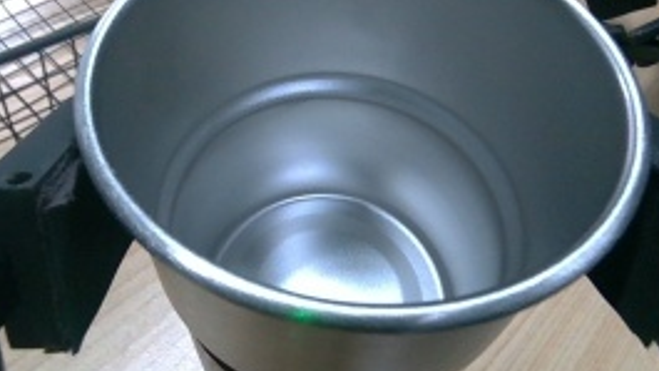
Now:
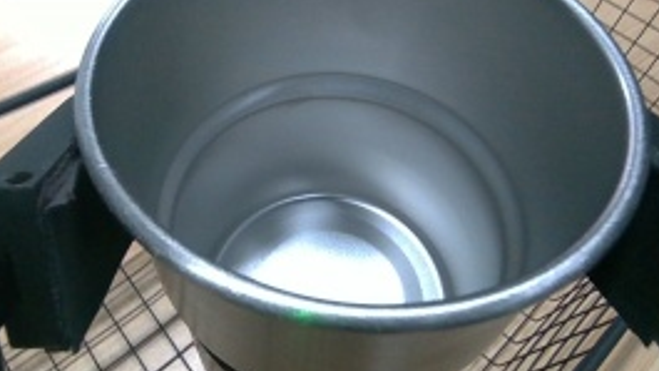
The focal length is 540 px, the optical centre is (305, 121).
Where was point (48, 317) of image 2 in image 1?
on the gripper
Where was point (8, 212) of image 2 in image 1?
on the gripper
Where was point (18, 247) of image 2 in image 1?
on the gripper
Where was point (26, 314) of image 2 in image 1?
on the gripper
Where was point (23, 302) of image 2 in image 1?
on the gripper
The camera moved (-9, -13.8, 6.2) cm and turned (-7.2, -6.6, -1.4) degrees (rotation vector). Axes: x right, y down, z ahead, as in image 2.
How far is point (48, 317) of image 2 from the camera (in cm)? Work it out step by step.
Same point in image 1: it moves with the camera, so can't triangulate
Estimated depth ≈ 7.5 cm
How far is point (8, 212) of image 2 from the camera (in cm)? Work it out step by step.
Same point in image 1: it moves with the camera, so can't triangulate
Estimated depth ≈ 6.9 cm
